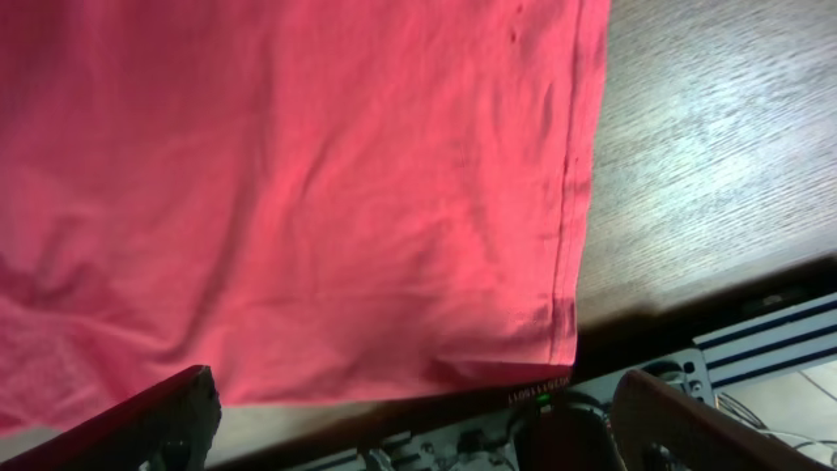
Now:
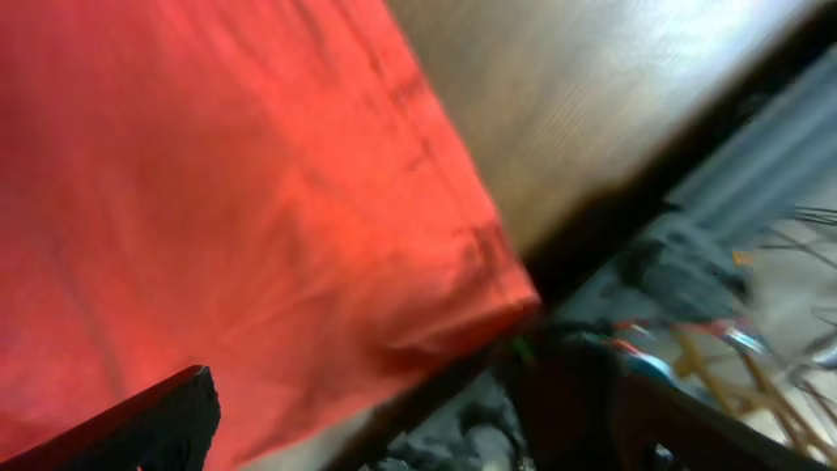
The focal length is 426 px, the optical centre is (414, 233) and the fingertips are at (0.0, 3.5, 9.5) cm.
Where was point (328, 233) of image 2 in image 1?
[456, 254]
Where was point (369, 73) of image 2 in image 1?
[559, 168]
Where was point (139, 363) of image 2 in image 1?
[244, 283]
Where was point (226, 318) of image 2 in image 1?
[335, 280]
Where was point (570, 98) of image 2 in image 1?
[666, 242]
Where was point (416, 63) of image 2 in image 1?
[591, 176]
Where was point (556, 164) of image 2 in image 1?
[631, 280]
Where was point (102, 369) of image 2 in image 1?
[208, 276]
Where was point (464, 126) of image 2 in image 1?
[591, 229]
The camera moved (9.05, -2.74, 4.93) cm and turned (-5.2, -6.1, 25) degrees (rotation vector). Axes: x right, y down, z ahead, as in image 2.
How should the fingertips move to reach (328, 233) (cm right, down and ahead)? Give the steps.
Same point in image 1: (456, 254)
Lens distortion: small
Corrected for the turn = (456, 254) rotated by (5.2, 6.1, -25) degrees = (498, 187)
Parallax in x = 498 - 328 = 170 px
Pixels from centre = 498 - 414 = 84 px
Depth = (focal length * move right - pixels from centre * move ahead) / parallax = (426 * 9.05 - 84 * 4.93) / 170 = (3855.3 - 414.12) / 170 = 3441.18 / 170 = 20.2 cm
Right of the camera = (x - centre x) * depth / focal length = (328 - 414) * 20.2 / 426 = -4.1 cm
Down from the camera = (y - centre y) * depth / focal length = (233 - 233) * 20.2 / 426 = 0.0 cm
From the fingertips = (right, down, depth) - fingertips = (-4.1, 0.0, 20.2) - (0.0, 3.5, 9.5) = (-4.1, -3.5, 10.7) cm
Would the fingertips close on that exact spot? no
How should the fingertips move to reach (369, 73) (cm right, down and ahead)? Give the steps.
Same point in image 1: (559, 168)
Lens distortion: small
Corrected for the turn = (559, 168) rotated by (5.2, 6.1, -25) degrees = (561, 56)
Parallax in x = 561 - 369 = 192 px
Pixels from centre = 561 - 414 = 147 px
Depth = (focal length * move right - pixels from centre * move ahead) / parallax = (426 * 9.05 - 147 * 4.93) / 192 = (3855.3 - 724.71) / 192 = 3130.59 / 192 = 16.3 cm
Right of the camera = (x - centre x) * depth / focal length = (369 - 414) * 16.3 / 426 = -1.7 cm
Down from the camera = (y - centre y) * depth / focal length = (73 - 233) * 16.3 / 426 = -6.1 cm
From the fingertips = (right, down, depth) - fingertips = (-1.7, -6.1, 16.3) - (0.0, 3.5, 9.5) = (-1.7, -9.6, 6.8) cm
Would the fingertips close on that exact spot? no
